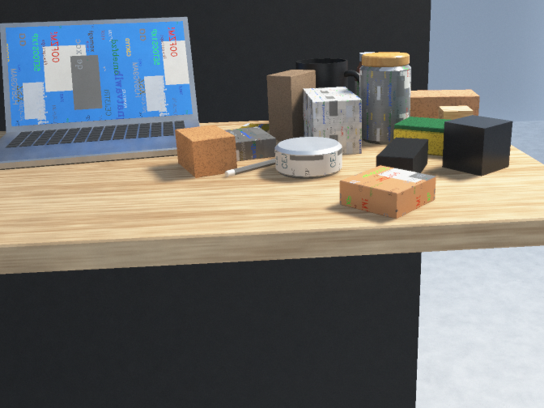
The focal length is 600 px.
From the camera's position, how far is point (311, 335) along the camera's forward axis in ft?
5.057

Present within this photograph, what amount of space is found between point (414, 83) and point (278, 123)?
0.532 m

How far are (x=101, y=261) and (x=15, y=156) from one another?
35.6 cm

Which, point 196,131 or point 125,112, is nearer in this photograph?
point 196,131

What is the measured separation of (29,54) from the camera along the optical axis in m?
1.048

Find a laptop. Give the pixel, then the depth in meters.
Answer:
(93, 91), 1.051 meters

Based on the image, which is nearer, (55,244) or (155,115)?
(55,244)

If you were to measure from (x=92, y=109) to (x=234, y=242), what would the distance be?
22.63 inches

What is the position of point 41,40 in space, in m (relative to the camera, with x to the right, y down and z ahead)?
(-0.394, -0.279, 1.054)

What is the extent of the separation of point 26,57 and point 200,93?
39.0 cm

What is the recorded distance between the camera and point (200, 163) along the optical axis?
756 millimetres

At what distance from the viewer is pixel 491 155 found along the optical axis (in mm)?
717

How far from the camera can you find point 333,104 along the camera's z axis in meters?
0.814

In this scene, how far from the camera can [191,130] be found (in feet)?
2.635

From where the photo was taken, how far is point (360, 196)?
2.021 ft

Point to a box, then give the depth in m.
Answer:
[333, 116], 0.819 m

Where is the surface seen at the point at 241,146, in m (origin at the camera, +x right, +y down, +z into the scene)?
(-0.041, -0.078, 0.824)

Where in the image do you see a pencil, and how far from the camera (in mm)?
(249, 167), 775 mm

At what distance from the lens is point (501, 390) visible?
179.2cm
